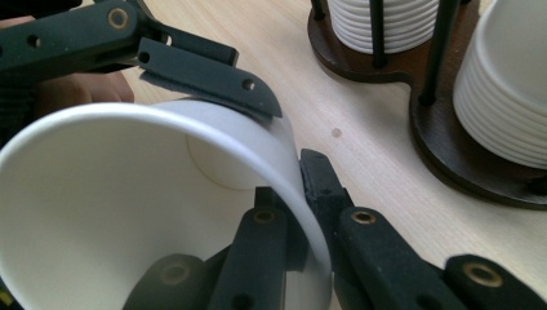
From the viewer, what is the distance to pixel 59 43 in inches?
2.76

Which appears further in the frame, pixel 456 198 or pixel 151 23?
pixel 456 198

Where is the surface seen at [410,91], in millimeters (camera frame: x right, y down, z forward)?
(82, -38, 167)

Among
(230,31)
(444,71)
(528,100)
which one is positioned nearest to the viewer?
(528,100)

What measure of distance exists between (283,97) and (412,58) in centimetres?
8.6

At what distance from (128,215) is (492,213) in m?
0.161

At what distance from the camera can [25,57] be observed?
7.0cm

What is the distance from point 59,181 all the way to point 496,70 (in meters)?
0.147

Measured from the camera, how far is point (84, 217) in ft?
0.245

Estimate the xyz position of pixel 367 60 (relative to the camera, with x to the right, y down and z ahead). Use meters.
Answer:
(0.061, -0.062, 0.182)

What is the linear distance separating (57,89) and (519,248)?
206mm

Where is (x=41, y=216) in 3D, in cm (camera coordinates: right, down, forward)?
(-5.3, 1.4, 6.4)

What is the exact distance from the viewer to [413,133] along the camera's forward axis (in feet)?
0.528

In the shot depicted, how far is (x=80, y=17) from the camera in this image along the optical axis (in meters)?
0.070

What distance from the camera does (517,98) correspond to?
0.337 ft

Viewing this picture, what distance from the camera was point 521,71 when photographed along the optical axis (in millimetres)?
97

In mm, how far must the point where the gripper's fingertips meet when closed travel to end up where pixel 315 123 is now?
82

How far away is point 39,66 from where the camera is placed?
0.073 m

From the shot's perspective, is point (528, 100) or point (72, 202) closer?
point (72, 202)

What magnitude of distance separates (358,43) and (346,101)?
37 mm

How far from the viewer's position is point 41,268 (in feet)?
0.219

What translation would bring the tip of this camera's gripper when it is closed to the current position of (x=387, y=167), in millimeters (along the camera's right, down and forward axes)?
(57, 1, 49)

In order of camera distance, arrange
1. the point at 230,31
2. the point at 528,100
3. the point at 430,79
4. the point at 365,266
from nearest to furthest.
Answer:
the point at 365,266 < the point at 528,100 < the point at 430,79 < the point at 230,31

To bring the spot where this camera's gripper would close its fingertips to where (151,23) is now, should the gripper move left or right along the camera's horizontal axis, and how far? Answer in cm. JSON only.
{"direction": "left", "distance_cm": 4.2}

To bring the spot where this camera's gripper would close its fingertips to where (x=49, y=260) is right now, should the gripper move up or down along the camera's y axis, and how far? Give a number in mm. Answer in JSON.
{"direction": "down", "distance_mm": 19}

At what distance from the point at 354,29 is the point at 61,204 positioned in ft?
0.556

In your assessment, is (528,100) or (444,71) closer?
(528,100)
